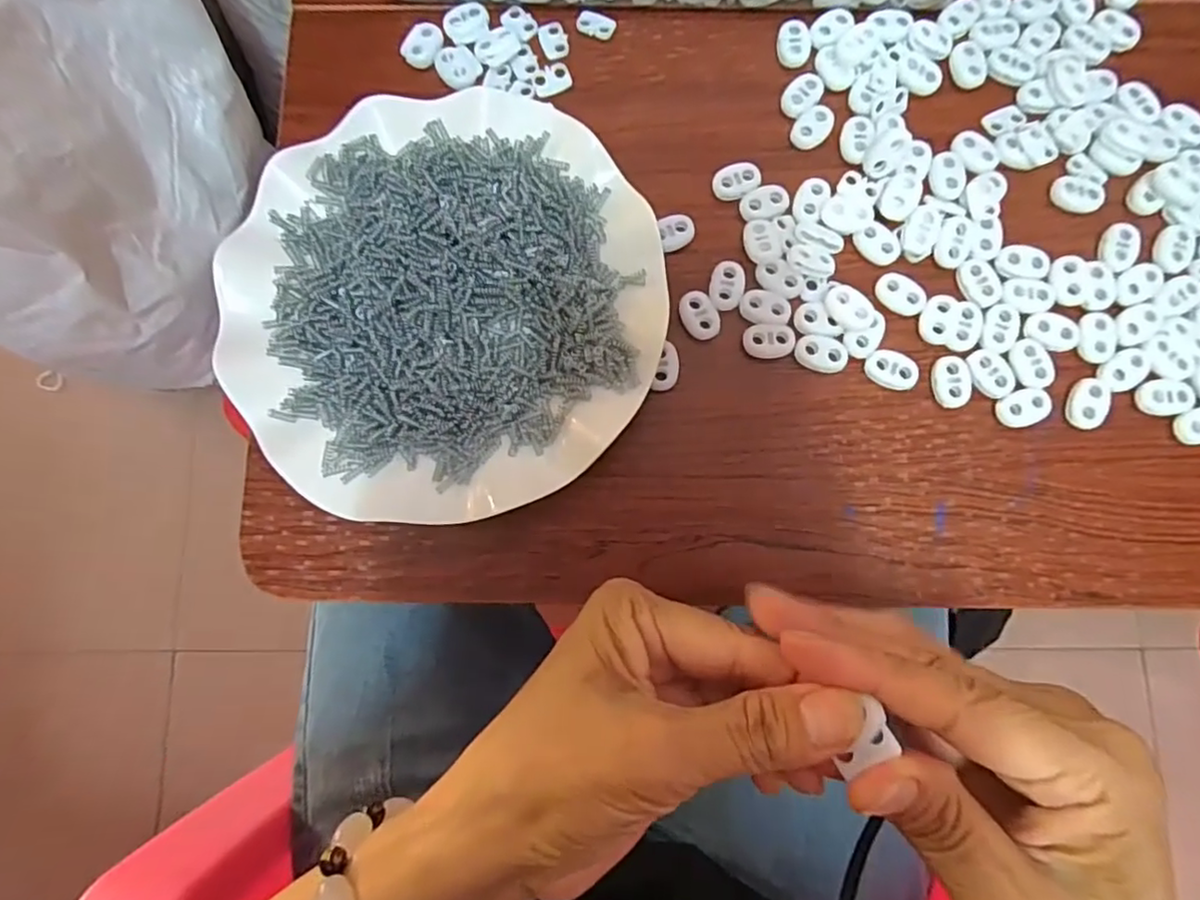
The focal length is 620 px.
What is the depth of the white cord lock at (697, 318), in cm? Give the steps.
Edge pixels: (700, 290), (700, 341)
Actual span ≈ 2.3 cm
Span in the image = 341 - 290 = 51 px
Distance = focal length · actual span / span in the image = 620 · 2.3 / 51 = 28.0 cm
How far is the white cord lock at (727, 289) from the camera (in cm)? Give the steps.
Edge pixels: (727, 260), (727, 311)
Actual span ≈ 2.3 cm
Span in the image = 311 - 260 = 51 px
Distance = focal length · actual span / span in the image = 620 · 2.3 / 51 = 28.0 cm
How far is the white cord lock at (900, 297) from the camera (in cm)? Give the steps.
Edge pixels: (877, 280), (924, 308)
Actual span ≈ 2.5 cm
Span in the image = √((924 - 877)² + (308 - 280)²) = 55 px
Distance = focal length · actual span / span in the image = 620 · 2.5 / 55 = 28.2 cm
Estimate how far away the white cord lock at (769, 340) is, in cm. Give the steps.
Edge pixels: (742, 342), (795, 342)
Actual span ≈ 2.4 cm
Span in the image = 795 - 742 = 53 px
Distance = focal length · actual span / span in the image = 620 · 2.4 / 53 = 28.1 cm
